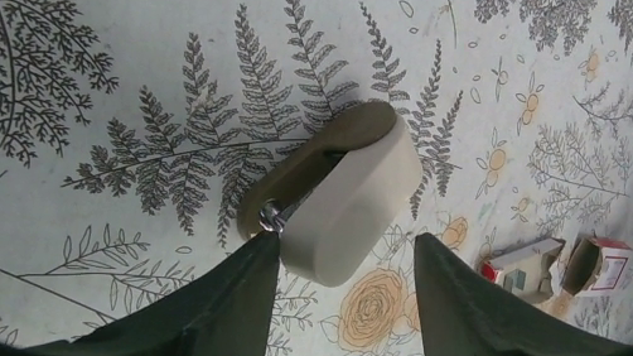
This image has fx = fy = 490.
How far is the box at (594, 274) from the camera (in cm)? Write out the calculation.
Real size ≈ 4.4 cm
Edge pixels: (586, 296), (609, 238)
Size in pixels = √((609 − 586)² + (296 − 238)²) = 62 px
Depth = focal length × real size ÷ size in pixels = 490 × 4.4 ÷ 62 = 34.8 cm
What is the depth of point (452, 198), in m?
0.236
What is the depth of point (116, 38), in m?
0.129
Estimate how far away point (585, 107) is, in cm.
29.3
